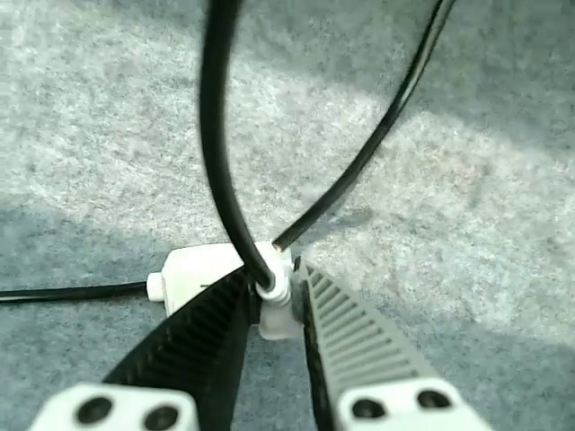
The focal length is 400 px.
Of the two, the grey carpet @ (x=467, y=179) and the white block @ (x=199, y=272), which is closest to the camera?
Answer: the white block
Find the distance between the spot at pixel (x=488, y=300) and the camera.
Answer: 19.1 cm
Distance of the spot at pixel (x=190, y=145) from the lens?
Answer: 15.8 cm
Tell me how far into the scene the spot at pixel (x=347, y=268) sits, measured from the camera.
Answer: 18.0 cm
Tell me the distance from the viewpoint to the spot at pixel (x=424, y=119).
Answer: 16.6 cm
